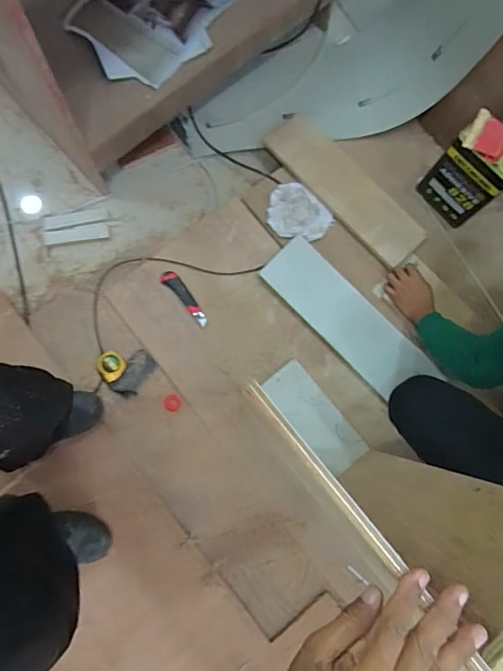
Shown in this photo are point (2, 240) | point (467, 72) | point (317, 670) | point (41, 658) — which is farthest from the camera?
point (2, 240)

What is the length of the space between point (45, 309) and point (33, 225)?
25.0 cm

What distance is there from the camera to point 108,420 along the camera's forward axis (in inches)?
44.93

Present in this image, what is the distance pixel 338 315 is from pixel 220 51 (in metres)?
0.72

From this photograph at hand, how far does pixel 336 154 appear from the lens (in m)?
1.29

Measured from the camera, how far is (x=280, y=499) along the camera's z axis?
43.09 inches

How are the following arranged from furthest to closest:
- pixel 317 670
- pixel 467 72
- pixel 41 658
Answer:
pixel 467 72 → pixel 41 658 → pixel 317 670

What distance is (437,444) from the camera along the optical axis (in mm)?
955

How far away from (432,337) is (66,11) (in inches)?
45.68

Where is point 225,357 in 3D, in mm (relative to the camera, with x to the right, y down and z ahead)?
(-67, 55, 1163)

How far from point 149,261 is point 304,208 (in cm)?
43.5

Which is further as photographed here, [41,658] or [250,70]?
[250,70]

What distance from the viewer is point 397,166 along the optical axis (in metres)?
1.27

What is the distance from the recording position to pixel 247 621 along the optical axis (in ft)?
3.61

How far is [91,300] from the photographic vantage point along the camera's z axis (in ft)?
3.91

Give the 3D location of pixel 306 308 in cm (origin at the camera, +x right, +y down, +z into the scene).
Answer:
(14.3, -6.9, 117.8)

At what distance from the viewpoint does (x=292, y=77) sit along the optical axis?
51.84 inches

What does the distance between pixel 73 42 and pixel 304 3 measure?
1.960 feet

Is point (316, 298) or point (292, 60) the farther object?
point (292, 60)

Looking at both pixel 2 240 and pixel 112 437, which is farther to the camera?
pixel 2 240

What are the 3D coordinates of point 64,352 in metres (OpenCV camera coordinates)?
(-0.476, 0.043, 1.161)

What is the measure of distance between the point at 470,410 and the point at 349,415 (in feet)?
1.08

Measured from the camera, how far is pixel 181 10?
1122 mm
